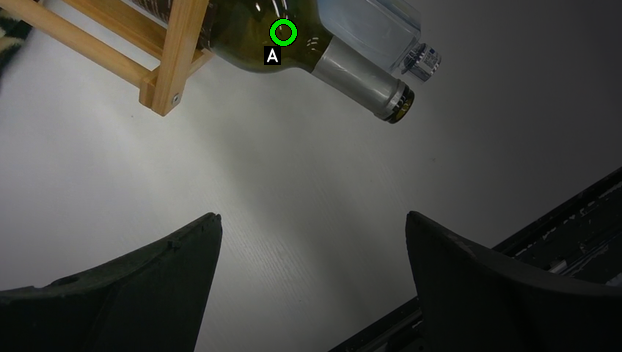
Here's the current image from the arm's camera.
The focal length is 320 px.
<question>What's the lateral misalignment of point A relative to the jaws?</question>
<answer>0.7 inches to the left</answer>
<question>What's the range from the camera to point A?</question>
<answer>7.5 inches</answer>
